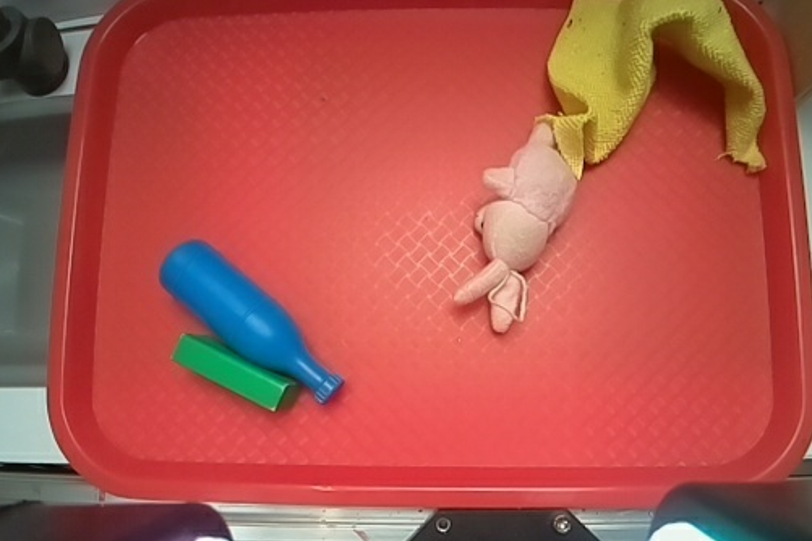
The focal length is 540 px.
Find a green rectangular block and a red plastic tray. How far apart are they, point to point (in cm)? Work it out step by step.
Green rectangular block: at (230, 371), depth ≈ 29.7 cm
Red plastic tray: at (422, 481), depth ≈ 29.9 cm
Difference in the image plane ≈ 12.3 cm
Depth difference = 29.9 - 29.7 = 0.2 cm
Straight-line distance = sqrt(difference in the image plane^2 + depth difference^2) = sqrt(12.3^2 + 0.2^2) = 12.3 cm
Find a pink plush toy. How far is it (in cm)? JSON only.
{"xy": [516, 225], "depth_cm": 29.3}
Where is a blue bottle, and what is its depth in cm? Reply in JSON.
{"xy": [242, 318], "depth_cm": 29.0}
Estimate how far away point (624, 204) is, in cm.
32.3
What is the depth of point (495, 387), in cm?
31.3
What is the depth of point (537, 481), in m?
0.30
